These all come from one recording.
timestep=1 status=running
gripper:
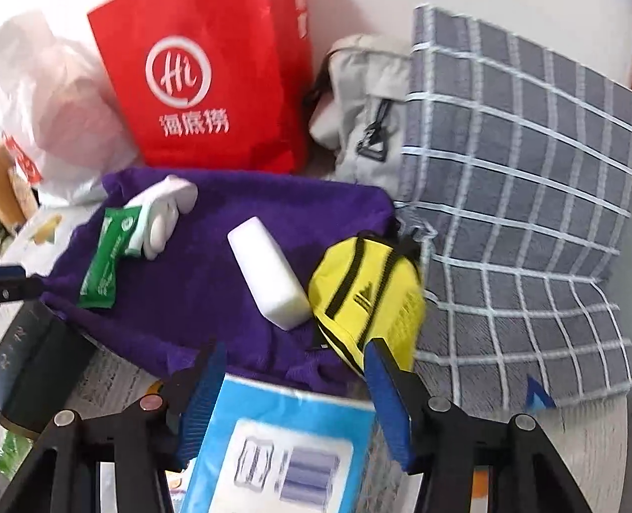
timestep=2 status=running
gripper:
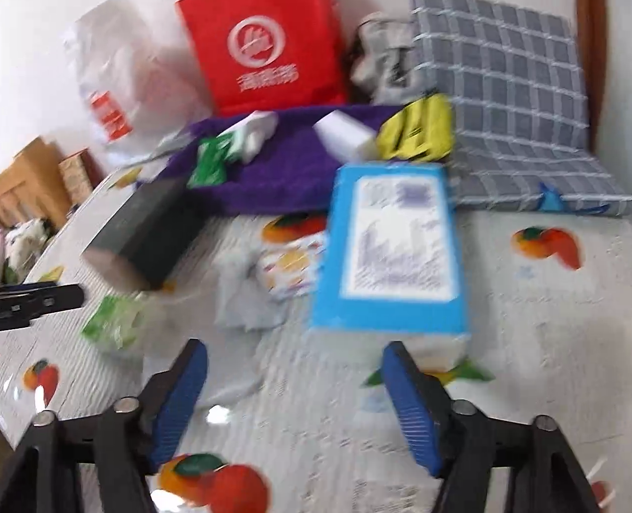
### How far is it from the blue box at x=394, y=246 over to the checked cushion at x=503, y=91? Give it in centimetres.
approximately 31.1 centimetres

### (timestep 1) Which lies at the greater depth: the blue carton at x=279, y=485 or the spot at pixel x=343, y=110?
the spot at pixel x=343, y=110

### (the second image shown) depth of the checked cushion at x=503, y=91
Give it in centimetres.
approximately 30.4 centimetres

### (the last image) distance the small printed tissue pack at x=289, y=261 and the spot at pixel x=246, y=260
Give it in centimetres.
approximately 3.9 centimetres

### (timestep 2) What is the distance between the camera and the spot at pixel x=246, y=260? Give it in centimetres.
approximately 27.8 centimetres

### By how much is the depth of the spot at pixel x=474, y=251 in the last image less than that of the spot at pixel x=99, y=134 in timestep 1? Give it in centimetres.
7.6 centimetres

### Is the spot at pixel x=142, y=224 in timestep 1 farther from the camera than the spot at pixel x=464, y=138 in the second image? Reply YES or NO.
NO

